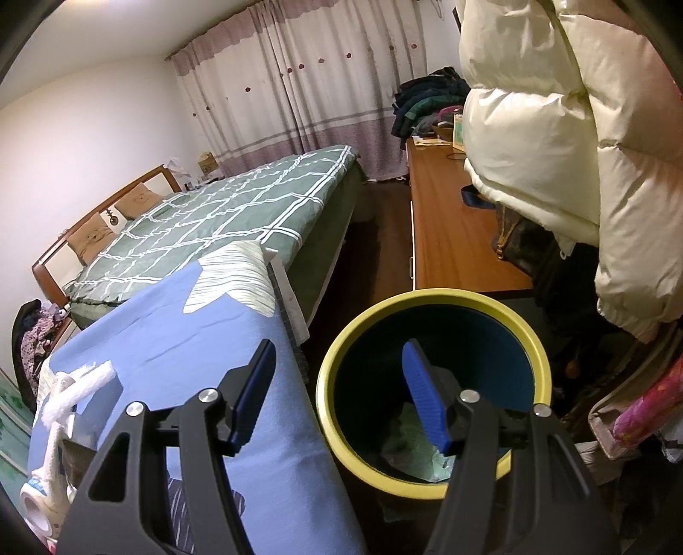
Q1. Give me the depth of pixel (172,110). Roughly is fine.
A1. 228 centimeters from the camera.

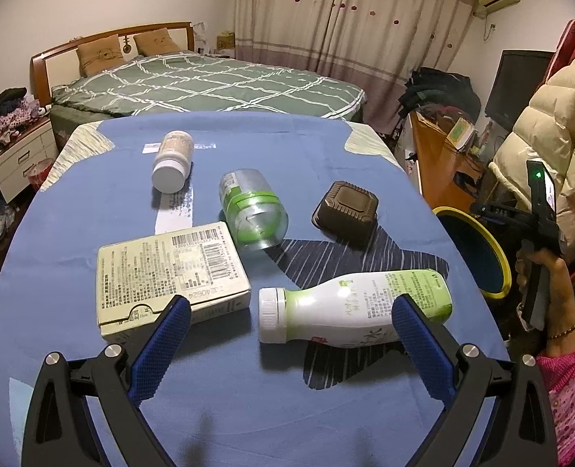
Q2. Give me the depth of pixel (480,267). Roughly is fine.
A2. 44 centimeters from the camera.

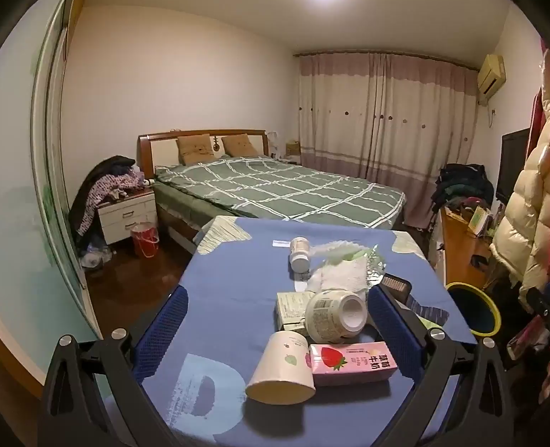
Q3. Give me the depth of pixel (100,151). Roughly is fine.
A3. 157 centimeters from the camera.

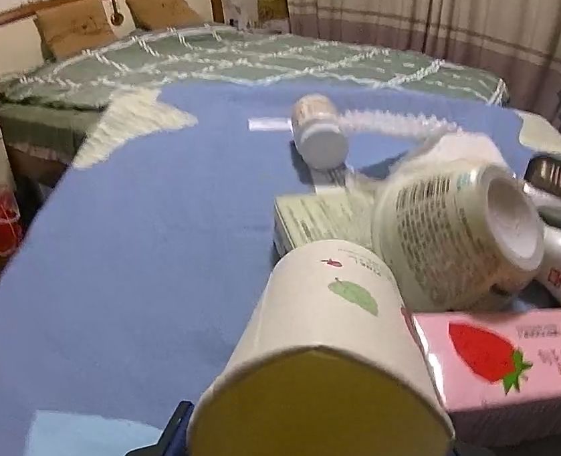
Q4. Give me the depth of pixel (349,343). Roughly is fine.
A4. 8 centimeters from the camera.

